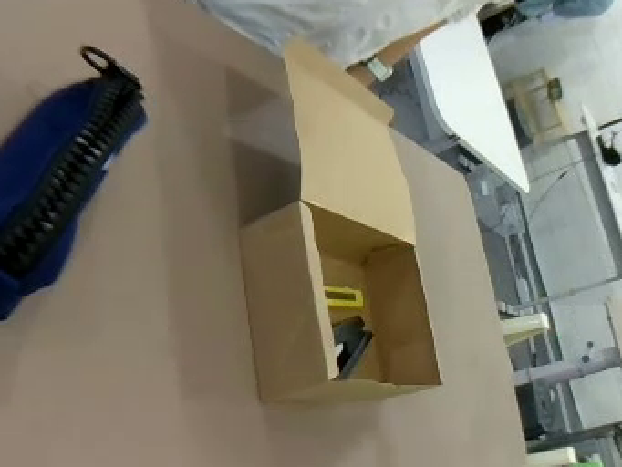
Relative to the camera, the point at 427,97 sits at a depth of 1.37 m.
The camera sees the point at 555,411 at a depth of 3.35 m.
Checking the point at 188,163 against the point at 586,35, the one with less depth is the point at 188,163.
